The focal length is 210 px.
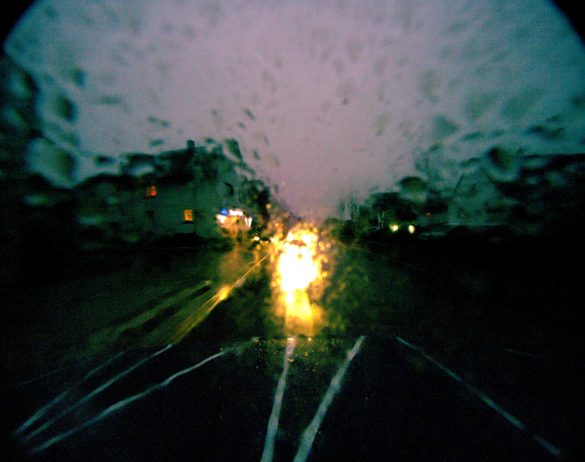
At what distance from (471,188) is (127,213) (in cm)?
3678

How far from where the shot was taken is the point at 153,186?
62.6 ft

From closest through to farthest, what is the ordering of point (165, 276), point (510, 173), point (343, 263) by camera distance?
point (165, 276), point (343, 263), point (510, 173)

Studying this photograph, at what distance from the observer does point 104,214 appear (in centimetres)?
2047

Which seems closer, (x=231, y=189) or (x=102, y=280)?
(x=102, y=280)

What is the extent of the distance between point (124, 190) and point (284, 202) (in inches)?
1159

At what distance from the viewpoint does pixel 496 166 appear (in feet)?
73.6

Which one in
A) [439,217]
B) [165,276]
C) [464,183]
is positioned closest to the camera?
[165,276]

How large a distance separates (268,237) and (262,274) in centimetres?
1080

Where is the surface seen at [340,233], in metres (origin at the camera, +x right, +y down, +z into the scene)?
(6.56, 0.03, 28.58)

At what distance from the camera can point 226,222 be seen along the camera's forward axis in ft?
68.3

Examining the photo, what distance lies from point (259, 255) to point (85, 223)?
20761 mm

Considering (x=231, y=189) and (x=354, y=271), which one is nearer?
(x=354, y=271)

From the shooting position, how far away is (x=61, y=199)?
28.5 metres

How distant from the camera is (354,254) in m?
14.9

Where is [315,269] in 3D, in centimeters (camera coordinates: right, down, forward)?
(104, 167, 962)

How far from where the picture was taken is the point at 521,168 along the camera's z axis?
2185 centimetres

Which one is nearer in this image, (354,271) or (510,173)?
(354,271)

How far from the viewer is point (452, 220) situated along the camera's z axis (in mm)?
27041

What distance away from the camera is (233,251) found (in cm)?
1684

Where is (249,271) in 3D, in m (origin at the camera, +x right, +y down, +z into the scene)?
(-1.90, 1.62, 8.75)

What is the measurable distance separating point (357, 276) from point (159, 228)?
18.6 metres

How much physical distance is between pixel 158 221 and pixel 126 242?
4180 millimetres
